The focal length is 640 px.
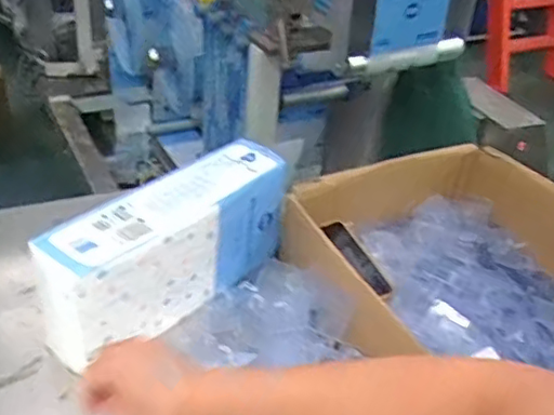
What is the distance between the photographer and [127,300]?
2.283 feet

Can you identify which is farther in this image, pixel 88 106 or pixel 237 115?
pixel 88 106

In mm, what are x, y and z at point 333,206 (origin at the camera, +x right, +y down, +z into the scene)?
(83, -1, 936)

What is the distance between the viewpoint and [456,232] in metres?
0.96

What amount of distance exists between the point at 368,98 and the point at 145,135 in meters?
1.04

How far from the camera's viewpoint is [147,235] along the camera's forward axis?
69.3cm

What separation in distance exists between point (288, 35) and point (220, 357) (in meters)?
0.66

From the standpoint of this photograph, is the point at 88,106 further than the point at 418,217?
Yes

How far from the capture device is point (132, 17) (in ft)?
7.09

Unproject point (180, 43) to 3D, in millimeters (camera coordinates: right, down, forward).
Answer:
(-275, -465, 1821)

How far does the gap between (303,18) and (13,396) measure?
837 millimetres

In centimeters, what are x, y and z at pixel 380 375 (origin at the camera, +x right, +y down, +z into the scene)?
(6.9, 11.2, 42.7)

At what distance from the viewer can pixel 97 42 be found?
8.390ft

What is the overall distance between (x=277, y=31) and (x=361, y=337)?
0.72m

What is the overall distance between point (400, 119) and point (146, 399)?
1115mm

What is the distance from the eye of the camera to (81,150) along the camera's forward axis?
82.49 inches

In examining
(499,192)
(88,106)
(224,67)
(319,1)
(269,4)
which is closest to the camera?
(499,192)

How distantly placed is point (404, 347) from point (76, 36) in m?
2.28

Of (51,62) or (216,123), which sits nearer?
(216,123)

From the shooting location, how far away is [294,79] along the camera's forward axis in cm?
132.9

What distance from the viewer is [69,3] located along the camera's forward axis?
2603mm

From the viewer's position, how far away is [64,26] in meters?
2.61

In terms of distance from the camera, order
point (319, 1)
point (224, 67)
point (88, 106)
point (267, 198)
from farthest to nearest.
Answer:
point (88, 106), point (224, 67), point (319, 1), point (267, 198)
